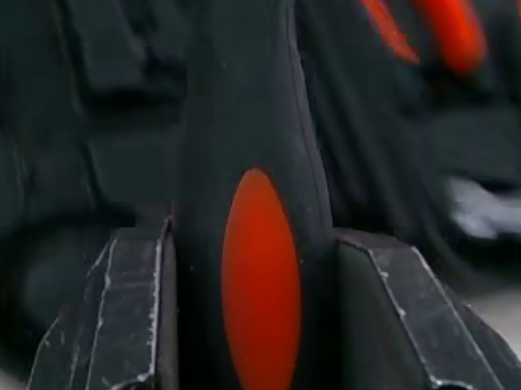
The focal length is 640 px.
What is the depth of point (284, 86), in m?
0.101
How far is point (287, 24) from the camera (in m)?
0.106
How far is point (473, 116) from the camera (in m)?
0.237
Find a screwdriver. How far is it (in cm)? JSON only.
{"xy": [254, 242], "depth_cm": 9.3}
